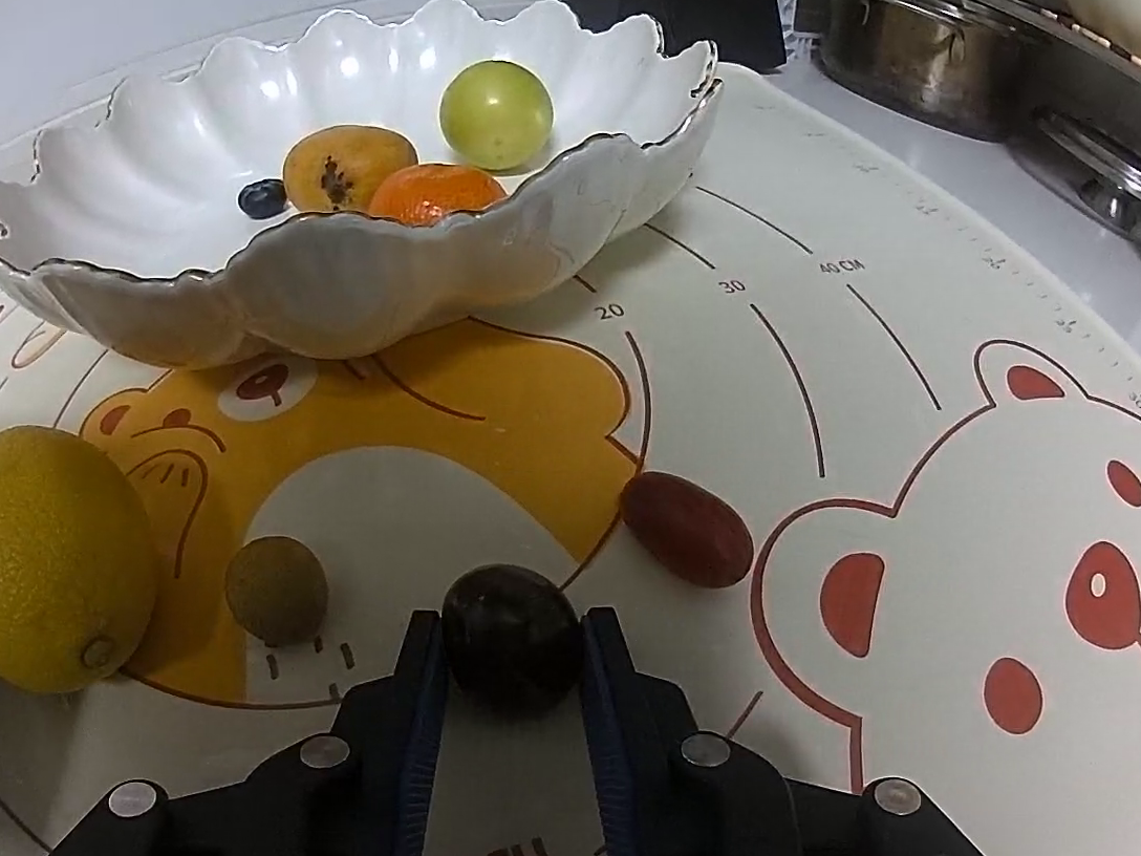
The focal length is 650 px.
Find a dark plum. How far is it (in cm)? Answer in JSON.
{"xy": [512, 638], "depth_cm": 10.9}
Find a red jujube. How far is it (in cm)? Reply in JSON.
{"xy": [688, 528], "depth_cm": 13.2}
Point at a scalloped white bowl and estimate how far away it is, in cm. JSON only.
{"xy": [166, 308], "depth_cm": 12.8}
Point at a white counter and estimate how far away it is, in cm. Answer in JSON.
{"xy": [972, 178], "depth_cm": 31.2}
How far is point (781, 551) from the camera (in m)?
0.144
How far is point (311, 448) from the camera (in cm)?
17.1
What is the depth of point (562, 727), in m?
0.119
